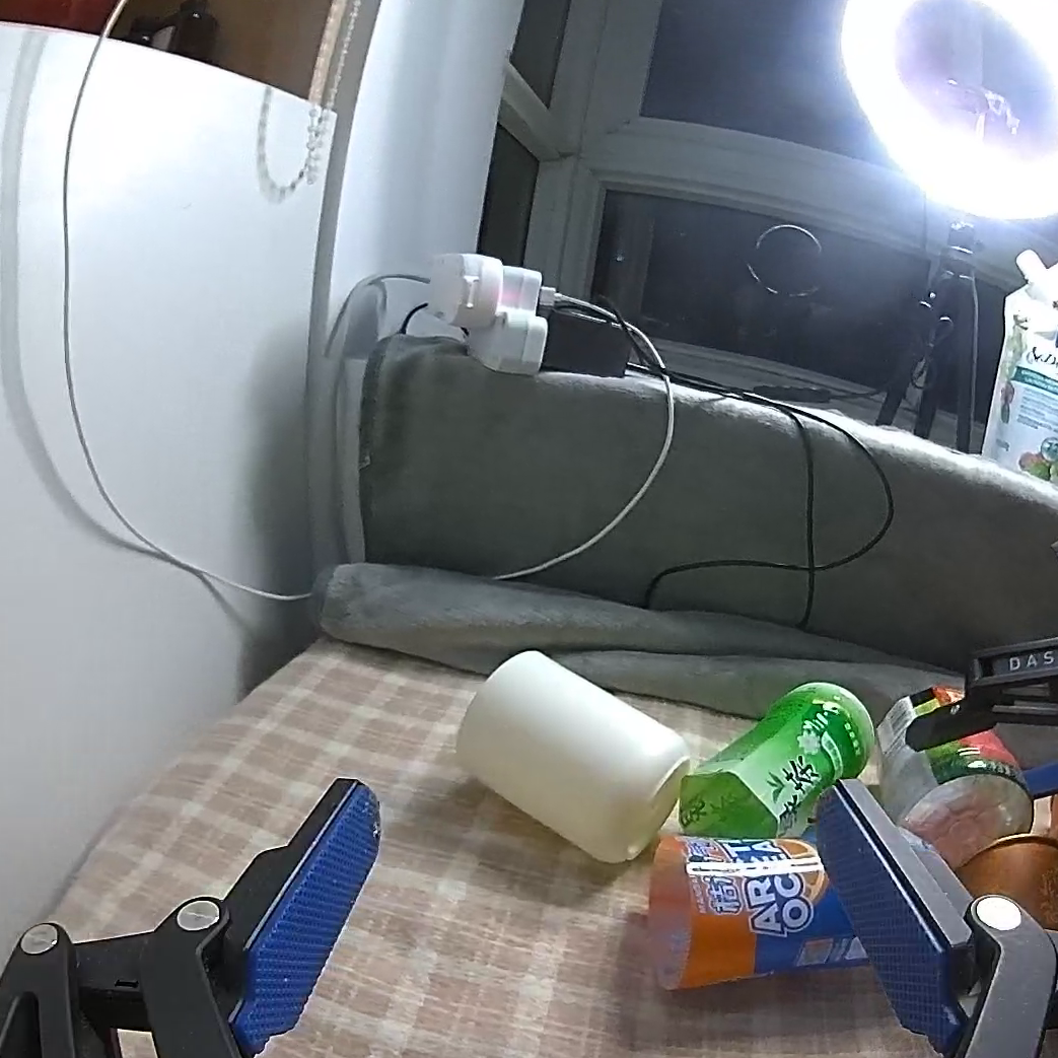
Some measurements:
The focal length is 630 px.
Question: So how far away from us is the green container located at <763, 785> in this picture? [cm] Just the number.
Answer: 27.0

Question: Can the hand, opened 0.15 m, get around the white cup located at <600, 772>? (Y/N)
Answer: Y.

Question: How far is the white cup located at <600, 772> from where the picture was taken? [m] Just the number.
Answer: 0.263

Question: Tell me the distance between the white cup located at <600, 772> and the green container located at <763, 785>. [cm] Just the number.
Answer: 7.5

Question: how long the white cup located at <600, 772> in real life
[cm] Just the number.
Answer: 10.4

